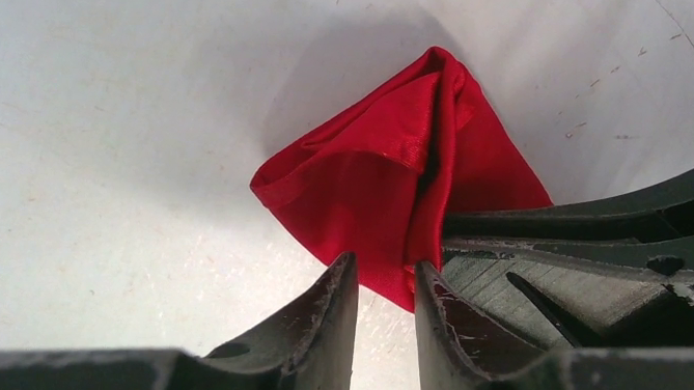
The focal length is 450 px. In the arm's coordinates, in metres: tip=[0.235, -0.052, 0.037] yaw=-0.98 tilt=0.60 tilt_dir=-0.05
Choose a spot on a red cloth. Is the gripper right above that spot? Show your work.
Red cloth: at (411, 159)
Spot straight below the gripper: (376, 263)
Gap right in the picture: about 0.009 m
Gap up in the picture: about 0.039 m
Picture right, in the arm's axes = (cos(yaw), sin(yaw)) = (cos(-0.98), sin(-0.98)) = (0.557, -0.830)
Picture up, in the arm's axes = (-sin(yaw), cos(yaw)) = (0.830, 0.557)
Move = gap right * picture right + gap up * picture up = 0.009 * (0.557, -0.830) + 0.039 * (0.830, 0.557) = (0.037, 0.014) m
Target = tip + move = (0.235, -0.052) + (0.037, 0.014) = (0.272, -0.038) m
Length of the move = sqrt(0.037^2 + 0.014^2) = 0.040 m
Lined up (within 0.02 m)? 0.040 >= 0.02, so no
